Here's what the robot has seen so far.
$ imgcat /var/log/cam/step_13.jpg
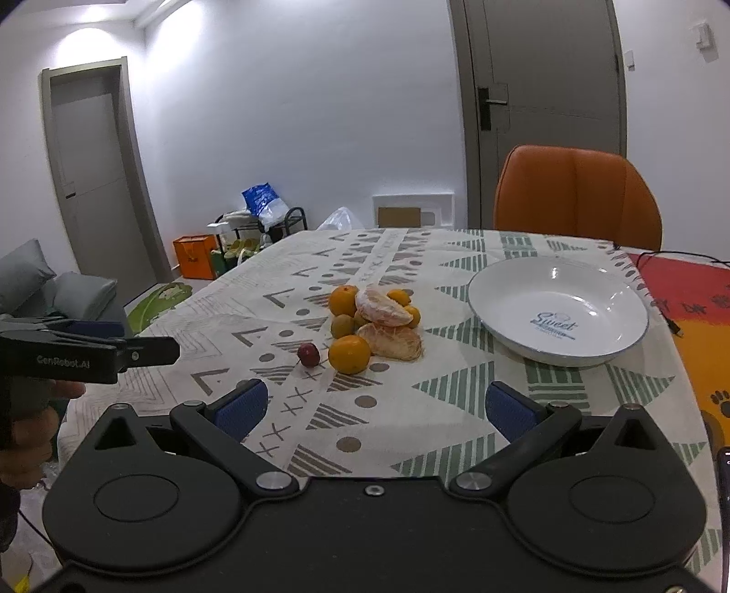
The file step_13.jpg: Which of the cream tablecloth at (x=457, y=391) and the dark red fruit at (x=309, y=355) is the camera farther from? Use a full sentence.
Checking the cream tablecloth at (x=457, y=391) against the dark red fruit at (x=309, y=355), the farther from the camera turns out to be the dark red fruit.
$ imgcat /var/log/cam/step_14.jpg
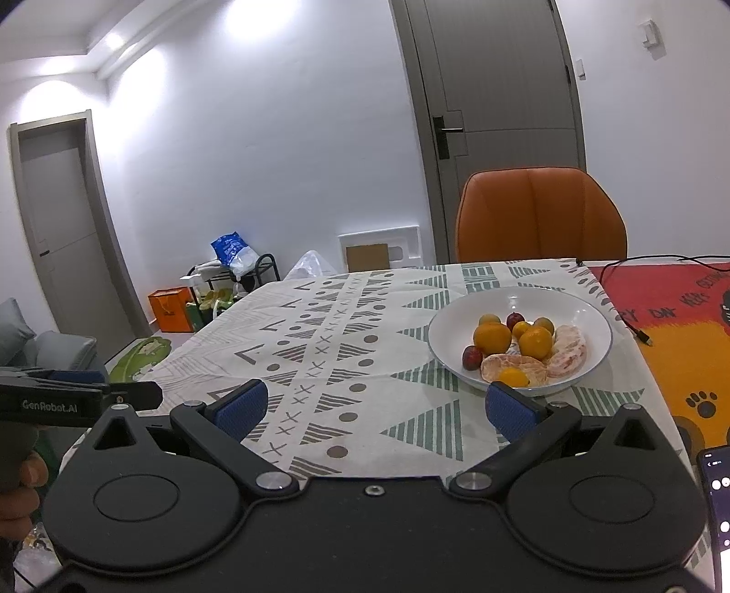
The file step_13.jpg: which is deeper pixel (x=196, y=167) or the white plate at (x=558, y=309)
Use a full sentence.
Ranking pixel (x=196, y=167) and the white plate at (x=558, y=309) by depth, the farther comes out as pixel (x=196, y=167).
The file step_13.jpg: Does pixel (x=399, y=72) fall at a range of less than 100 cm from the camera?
no
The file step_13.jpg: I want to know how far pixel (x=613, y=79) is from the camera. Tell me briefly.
Pixel (x=613, y=79) has a depth from the camera of 112.5 cm.
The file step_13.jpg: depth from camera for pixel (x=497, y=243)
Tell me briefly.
Pixel (x=497, y=243) sits 54.5 cm from the camera.
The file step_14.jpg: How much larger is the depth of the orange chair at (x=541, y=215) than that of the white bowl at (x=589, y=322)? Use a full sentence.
The depth gap between the white bowl at (x=589, y=322) and the farther orange chair at (x=541, y=215) is 48.0 cm.
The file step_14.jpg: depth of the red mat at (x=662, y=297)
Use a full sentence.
The distance from the camera to the red mat at (x=662, y=297) is 39.7 cm.
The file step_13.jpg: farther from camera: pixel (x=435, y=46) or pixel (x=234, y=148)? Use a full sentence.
Comparing pixel (x=435, y=46) with pixel (x=234, y=148), the object at greater depth is pixel (x=234, y=148).
